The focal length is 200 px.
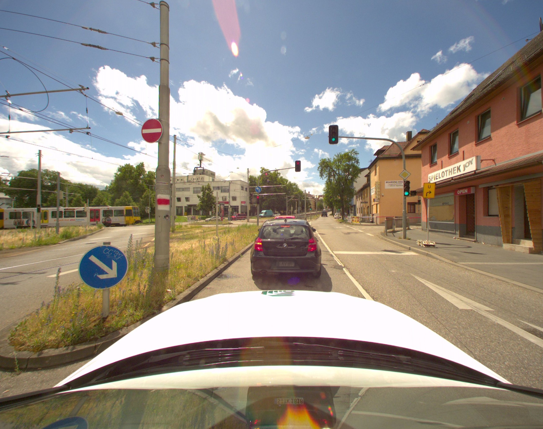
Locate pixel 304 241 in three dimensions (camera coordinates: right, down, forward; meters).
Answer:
(0.67, 0.63, 4.61)

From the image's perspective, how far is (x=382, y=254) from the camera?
760 centimetres

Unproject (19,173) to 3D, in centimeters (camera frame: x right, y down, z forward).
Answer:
(-7746, -1197, 6157)

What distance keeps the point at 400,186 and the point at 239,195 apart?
51743mm

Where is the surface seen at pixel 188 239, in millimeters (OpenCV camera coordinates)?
(-4891, 1460, 11442)

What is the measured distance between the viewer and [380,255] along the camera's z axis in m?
7.41

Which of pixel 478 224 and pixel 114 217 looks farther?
pixel 114 217

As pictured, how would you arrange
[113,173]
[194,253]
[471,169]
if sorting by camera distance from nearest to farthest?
1. [194,253]
2. [471,169]
3. [113,173]

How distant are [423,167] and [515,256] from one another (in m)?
10.4

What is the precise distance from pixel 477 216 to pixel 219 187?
68.5 metres

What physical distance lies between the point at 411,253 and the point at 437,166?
898 centimetres

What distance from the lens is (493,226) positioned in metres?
8.88

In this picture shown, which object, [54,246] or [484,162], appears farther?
[54,246]

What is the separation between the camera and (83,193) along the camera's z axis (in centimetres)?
7621

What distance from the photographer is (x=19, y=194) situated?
205ft

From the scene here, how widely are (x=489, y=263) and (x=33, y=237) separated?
21.5 meters

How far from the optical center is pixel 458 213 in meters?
11.1

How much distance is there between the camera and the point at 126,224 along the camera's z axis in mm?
34520

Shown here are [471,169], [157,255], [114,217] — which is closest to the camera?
[157,255]

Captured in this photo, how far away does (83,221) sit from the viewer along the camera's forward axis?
3341cm

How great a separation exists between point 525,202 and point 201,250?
11622 millimetres

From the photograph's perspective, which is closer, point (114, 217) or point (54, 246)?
point (54, 246)

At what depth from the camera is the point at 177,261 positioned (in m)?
5.58
